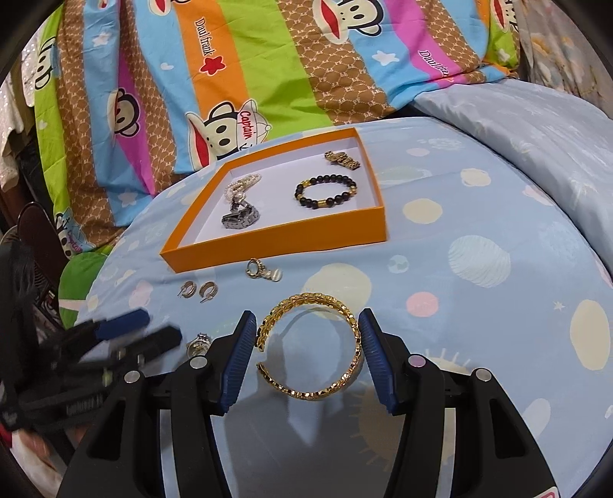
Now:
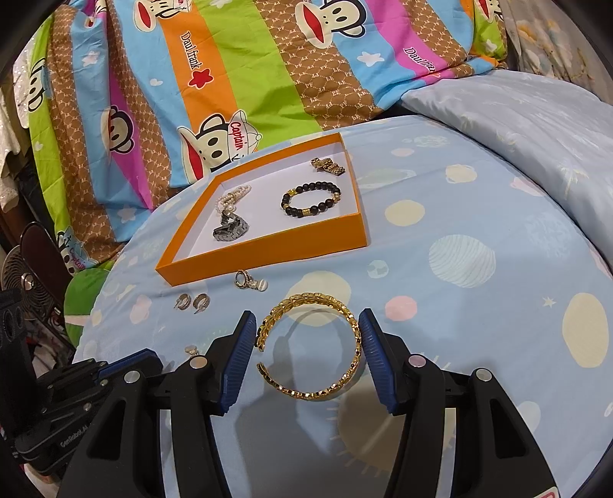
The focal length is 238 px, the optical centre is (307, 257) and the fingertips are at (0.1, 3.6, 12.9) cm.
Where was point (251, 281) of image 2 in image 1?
[265, 271]
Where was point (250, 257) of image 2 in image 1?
[263, 246]
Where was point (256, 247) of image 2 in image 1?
[269, 235]
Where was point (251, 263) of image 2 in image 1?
[264, 252]
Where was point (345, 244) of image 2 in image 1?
[365, 237]
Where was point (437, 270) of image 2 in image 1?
[456, 269]
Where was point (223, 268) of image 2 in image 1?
[233, 256]
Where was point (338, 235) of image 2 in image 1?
[357, 228]
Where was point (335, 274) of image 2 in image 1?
[354, 267]
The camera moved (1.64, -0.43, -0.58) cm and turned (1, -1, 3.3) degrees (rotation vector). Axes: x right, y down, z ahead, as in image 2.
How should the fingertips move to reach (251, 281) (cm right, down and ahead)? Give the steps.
Same point in image 1: (265, 271)
Lens distortion: small
Without the rotation = (265, 271) rotated by (-1, 1, -3.3) degrees = (270, 277)
Shift in x = 270 - 251 = 19 px
Pixels from centre = 270 - 307 = -37 px
Depth = (focal length × move right - pixels from centre × move ahead) / shift = (238 × 1.64 - (-37) × (-0.58)) / 19 = (390.32 - 21.46) / 19 = 368.86 / 19 = 19.4 cm
Right of the camera = (x - centre x) × depth / focal length = (251 - 307) × 19.4 / 238 = -4.6 cm
Down from the camera = (y - centre y) × depth / focal length = (281 - 257) × 19.4 / 238 = 2.0 cm
Offset = (right, down, depth) - fingertips = (-4.6, 2.0, 19.4) - (0.1, 3.6, 12.9) = (-4.7, -1.6, 6.5) cm
Between the fingers? no
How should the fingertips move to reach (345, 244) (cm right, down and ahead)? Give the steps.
Same point in image 1: (365, 237)
Lens distortion: small
Without the rotation = (365, 237) rotated by (-1, 1, -3.3) degrees = (368, 238)
Shift in x = 368 - 345 = 23 px
Pixels from centre = 368 - 307 = 61 px
Depth = (focal length × move right - pixels from centre × move ahead) / shift = (238 × 1.64 - 61 × (-0.58)) / 23 = (390.32 - (-35.38)) / 23 = 425.7 / 23 = 18.5 cm
Right of the camera = (x - centre x) × depth / focal length = (345 - 307) × 18.5 / 238 = 3.0 cm
Down from the camera = (y - centre y) × depth / focal length = (244 - 257) × 18.5 / 238 = -1.0 cm
Offset = (right, down, depth) - fingertips = (3.0, -1.0, 18.5) - (0.1, 3.6, 12.9) = (2.9, -4.6, 5.6) cm
Between the fingers? no
